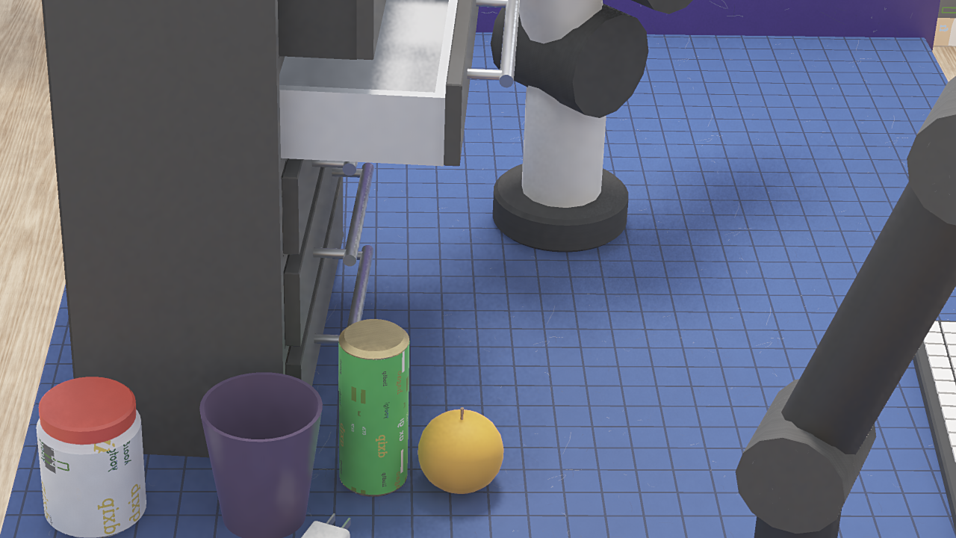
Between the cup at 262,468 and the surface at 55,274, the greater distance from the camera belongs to the surface at 55,274.
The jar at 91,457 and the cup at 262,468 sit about 0.12 m from each other.
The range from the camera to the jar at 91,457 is 1.50 m.
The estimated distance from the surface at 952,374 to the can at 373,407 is 0.52 m.
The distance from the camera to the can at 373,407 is 1.55 m.
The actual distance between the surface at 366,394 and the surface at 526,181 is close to 0.45 m.
